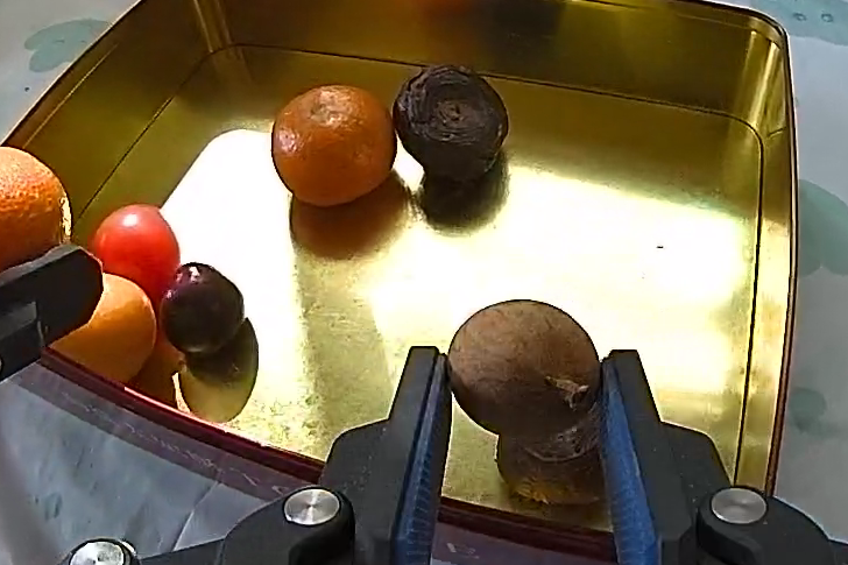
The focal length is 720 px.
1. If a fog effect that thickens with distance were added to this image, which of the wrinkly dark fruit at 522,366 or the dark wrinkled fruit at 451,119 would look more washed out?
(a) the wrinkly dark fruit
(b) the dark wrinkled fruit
b
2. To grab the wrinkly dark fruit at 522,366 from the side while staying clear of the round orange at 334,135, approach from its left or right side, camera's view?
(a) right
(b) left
a
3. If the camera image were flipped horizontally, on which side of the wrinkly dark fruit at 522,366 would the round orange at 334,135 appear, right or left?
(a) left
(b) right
b
